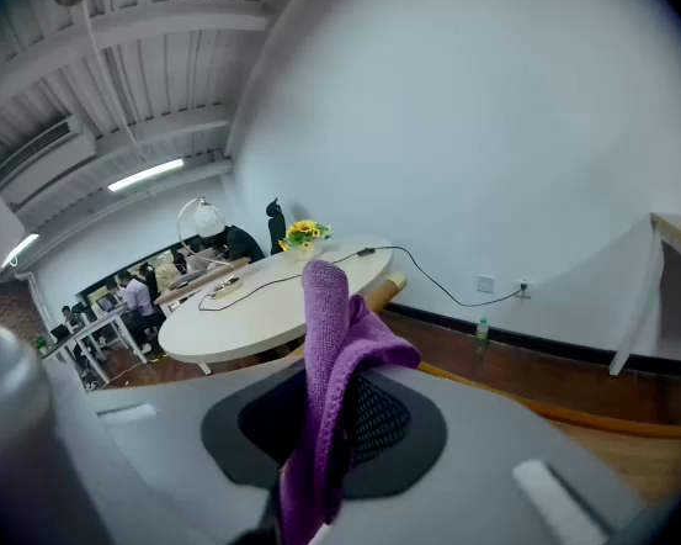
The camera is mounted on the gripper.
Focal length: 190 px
Could you work out the distance between the surface at (x=232, y=126) and the cloth at (x=330, y=363)? Tell me briefly.
Answer:
Close to 323.3 cm.
What is the depth value of the surface at (x=479, y=331)? Tell me briefly.
Answer:
Close to 76.9 cm.
